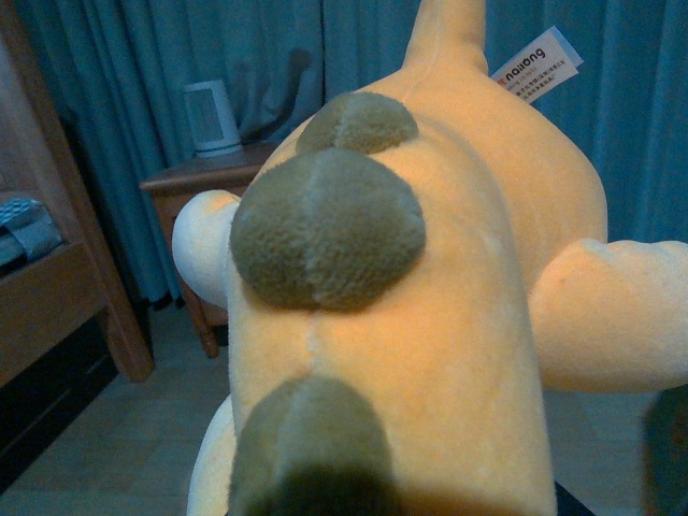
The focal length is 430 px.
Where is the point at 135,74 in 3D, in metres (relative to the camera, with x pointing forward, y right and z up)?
(1.112, -0.546, 0.494)

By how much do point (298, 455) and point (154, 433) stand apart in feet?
3.321

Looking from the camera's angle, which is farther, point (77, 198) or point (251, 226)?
point (77, 198)

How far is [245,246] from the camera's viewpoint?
0.204ft

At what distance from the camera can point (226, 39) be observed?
3.510 ft

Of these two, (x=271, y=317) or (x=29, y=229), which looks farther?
(x=29, y=229)

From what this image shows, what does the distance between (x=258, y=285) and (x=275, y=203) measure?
0.013 metres

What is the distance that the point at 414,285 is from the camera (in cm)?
6.4

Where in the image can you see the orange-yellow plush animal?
(430,323)

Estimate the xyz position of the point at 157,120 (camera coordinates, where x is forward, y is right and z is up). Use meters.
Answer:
(1.162, -0.510, 0.388)

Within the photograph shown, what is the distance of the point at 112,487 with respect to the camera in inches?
31.79

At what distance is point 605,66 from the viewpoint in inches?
40.15

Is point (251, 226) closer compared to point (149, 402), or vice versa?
point (251, 226)

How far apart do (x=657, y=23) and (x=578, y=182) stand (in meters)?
1.179

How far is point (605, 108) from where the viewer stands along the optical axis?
1.059 m

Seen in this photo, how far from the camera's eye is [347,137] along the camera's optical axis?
2.89 inches

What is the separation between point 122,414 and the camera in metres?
0.993

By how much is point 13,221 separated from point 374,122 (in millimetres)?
1027

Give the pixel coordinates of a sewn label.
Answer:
(539, 61)
